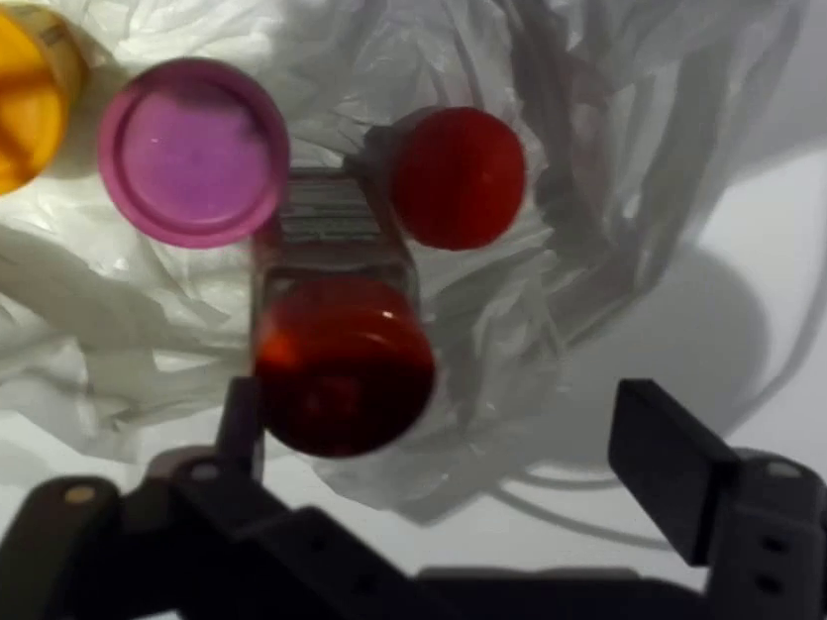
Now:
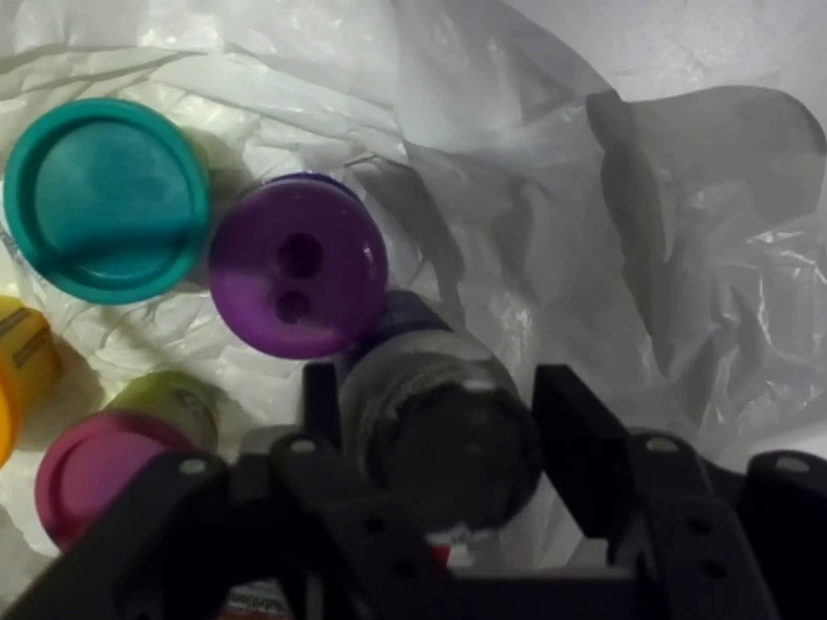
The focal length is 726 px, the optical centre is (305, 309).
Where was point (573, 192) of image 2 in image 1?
out of view
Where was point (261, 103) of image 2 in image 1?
out of view
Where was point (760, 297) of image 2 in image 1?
out of view
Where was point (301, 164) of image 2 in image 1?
out of view
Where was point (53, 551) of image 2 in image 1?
[123, 275]
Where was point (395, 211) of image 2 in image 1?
out of view
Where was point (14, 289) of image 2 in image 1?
out of view
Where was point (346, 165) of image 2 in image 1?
out of view
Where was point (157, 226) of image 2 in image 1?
out of view
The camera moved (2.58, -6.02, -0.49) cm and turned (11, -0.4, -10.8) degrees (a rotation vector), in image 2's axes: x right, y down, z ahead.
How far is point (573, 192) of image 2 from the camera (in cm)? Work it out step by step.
Same point in image 1: out of view, so can't triangulate
Estimated depth ≈ 18.8 cm
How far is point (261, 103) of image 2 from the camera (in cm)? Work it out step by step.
Same point in image 1: out of view, so can't triangulate
Estimated depth ≈ 20.1 cm
